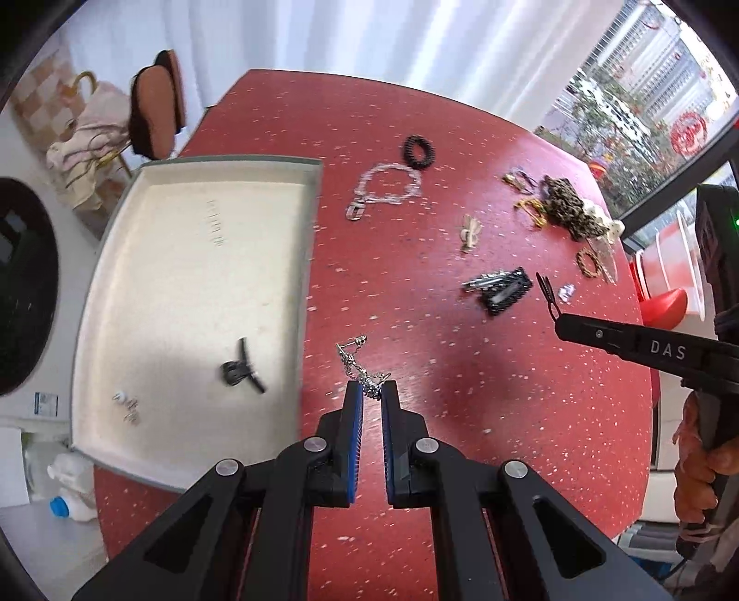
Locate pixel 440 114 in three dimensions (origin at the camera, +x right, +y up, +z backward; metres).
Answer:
(0.110, 0.328, -0.371)

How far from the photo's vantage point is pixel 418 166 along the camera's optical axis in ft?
1.00

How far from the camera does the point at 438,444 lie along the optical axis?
79mm

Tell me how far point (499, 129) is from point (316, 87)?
32.8cm

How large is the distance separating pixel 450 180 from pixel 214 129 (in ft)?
1.04

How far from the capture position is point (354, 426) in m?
0.09

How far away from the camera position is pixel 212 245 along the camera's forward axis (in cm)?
22.4

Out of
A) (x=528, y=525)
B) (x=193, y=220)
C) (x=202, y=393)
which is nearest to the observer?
(x=528, y=525)

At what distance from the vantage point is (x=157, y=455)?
0.16 metres

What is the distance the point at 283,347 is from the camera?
0.699 ft

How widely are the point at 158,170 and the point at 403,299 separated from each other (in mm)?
297

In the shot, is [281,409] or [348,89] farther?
[348,89]

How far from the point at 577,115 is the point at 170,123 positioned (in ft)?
18.09

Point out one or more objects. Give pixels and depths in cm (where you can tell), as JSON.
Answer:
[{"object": "cream-lined tray", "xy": [194, 287], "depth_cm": 20.9}, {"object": "small silver chain earring", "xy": [351, 365]}, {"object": "slipper", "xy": [154, 108]}, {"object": "black clip", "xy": [240, 370], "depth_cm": 18.9}]

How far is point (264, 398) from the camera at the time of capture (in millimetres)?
198

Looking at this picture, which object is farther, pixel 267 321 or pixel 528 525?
pixel 267 321

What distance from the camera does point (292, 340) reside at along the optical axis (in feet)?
0.71

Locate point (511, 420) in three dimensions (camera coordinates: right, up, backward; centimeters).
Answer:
(13.3, -10.0, -23.7)
